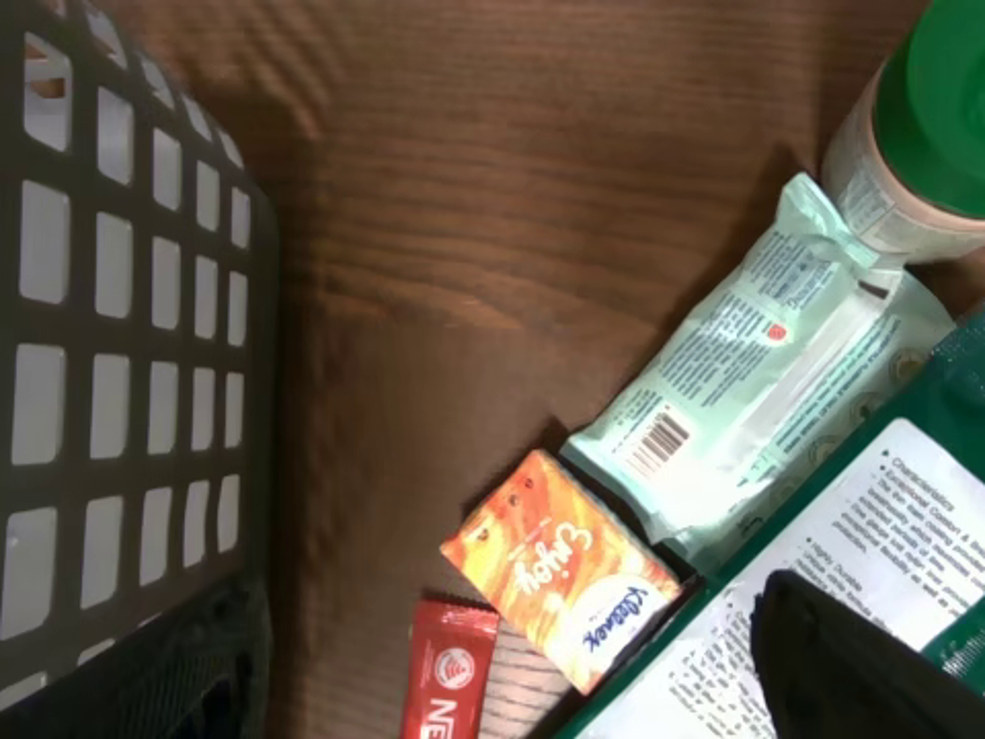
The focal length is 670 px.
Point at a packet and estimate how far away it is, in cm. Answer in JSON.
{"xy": [573, 581], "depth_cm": 23.9}
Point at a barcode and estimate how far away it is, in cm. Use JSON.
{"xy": [663, 440], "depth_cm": 24.7}
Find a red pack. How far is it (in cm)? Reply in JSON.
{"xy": [454, 629], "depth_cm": 26.7}
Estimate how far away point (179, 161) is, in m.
0.217
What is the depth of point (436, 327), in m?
0.291
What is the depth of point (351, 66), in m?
0.317
